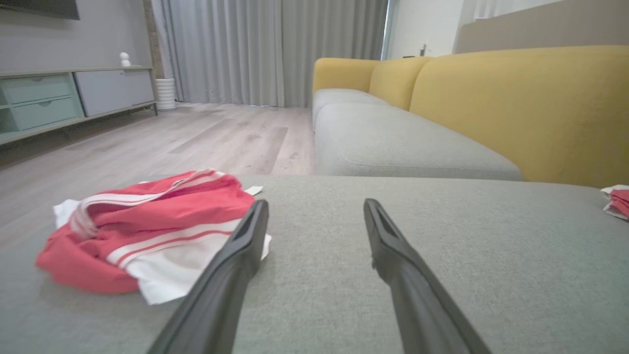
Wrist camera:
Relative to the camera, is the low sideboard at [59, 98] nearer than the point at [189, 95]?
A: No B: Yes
B
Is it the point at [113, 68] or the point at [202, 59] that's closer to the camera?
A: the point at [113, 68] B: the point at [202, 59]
A
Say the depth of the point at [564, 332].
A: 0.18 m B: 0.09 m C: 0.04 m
A
